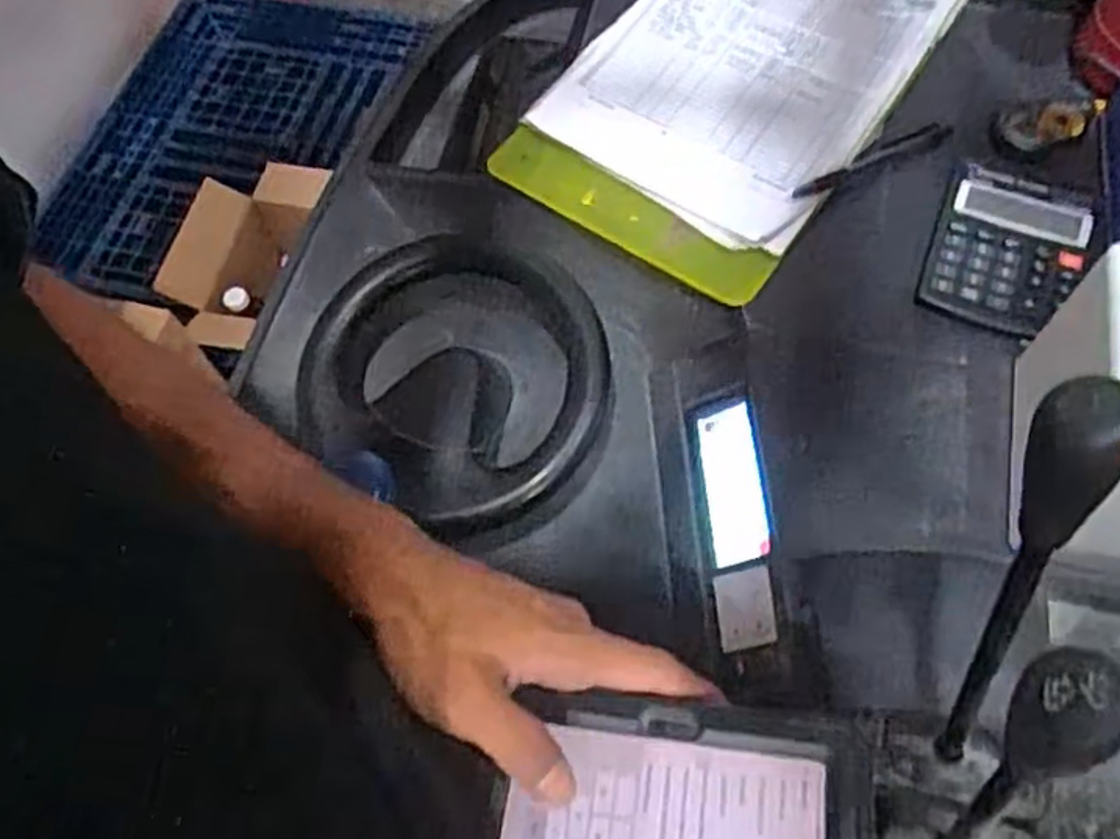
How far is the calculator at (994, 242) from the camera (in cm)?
61.4
